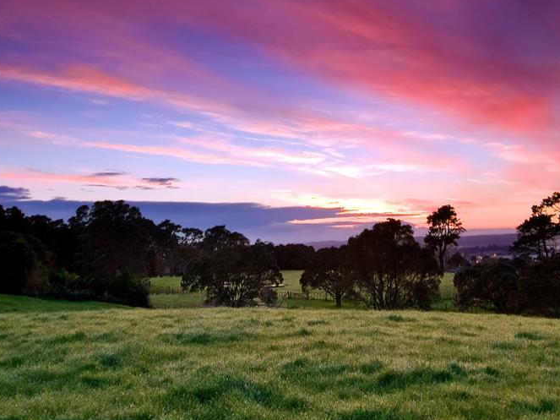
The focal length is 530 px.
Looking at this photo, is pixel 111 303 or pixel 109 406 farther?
pixel 111 303

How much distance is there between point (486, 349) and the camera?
15.5 meters

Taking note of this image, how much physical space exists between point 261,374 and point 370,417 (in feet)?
11.6

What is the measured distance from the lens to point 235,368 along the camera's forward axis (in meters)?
13.1

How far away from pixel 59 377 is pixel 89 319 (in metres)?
10.6

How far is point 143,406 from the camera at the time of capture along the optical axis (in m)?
10.5

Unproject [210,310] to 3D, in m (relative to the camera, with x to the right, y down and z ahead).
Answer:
(-3.45, 5.14, 27.42)

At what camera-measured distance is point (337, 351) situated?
15.1 meters

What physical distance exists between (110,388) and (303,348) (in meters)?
5.65

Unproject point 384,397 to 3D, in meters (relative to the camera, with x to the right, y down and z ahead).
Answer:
(2.16, 3.81, 10.74)

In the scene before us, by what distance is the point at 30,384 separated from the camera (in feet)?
42.7

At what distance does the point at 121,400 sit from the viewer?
11.2m

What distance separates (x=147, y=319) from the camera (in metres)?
23.3

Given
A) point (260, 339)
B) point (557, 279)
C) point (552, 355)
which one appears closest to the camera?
point (552, 355)

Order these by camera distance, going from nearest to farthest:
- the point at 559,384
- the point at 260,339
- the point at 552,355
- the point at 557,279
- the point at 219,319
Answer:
the point at 559,384 < the point at 552,355 < the point at 260,339 < the point at 219,319 < the point at 557,279

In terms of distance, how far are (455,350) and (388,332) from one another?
361 cm

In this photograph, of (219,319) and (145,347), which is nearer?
(145,347)

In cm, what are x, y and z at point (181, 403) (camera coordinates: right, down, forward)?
(-191, 382, 1071)

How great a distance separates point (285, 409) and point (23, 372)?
299 inches

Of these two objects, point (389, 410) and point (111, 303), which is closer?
point (389, 410)

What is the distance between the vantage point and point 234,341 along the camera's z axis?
56.2 feet

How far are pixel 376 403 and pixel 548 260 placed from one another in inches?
2787

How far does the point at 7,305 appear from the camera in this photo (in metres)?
58.4
